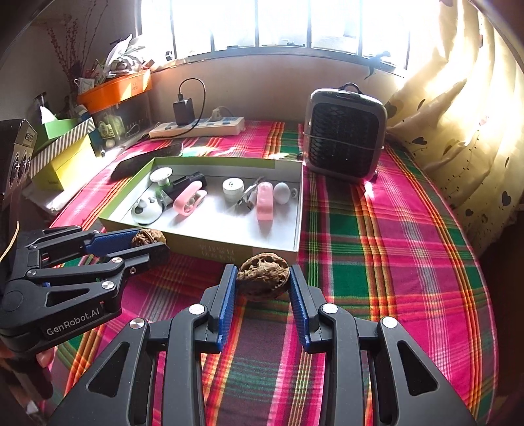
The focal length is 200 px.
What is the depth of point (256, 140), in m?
0.41
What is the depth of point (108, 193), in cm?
29.3
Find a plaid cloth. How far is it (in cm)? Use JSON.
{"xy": [384, 247], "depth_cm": 19.7}
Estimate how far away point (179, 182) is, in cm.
25.1
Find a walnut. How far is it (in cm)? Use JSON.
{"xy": [262, 277], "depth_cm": 10.4}
